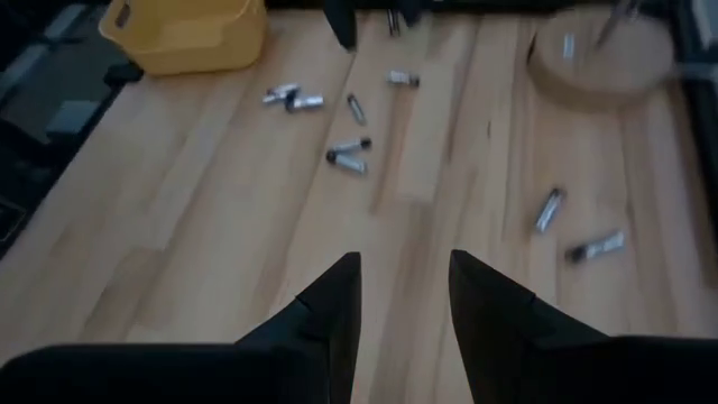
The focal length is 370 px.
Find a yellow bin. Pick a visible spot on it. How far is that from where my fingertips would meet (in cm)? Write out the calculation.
Where the fingertips would meet: at (397, 265), depth ≈ 10.9 cm
Yellow bin: at (181, 35), depth ≈ 56.9 cm
Ahead = object depth - fingertip depth = 56.9 - 10.9 = 46.0 cm
Right of the fingertips ≈ -29.3 cm
Down from the fingertips ≈ -28.1 cm
Total distance = √(ahead² + right² + down²) = √(46.0² + (-29.3)² + (-28.1)²) = 61.4 cm
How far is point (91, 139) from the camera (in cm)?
49.1
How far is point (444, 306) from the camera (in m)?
0.327
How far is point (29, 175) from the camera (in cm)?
44.8
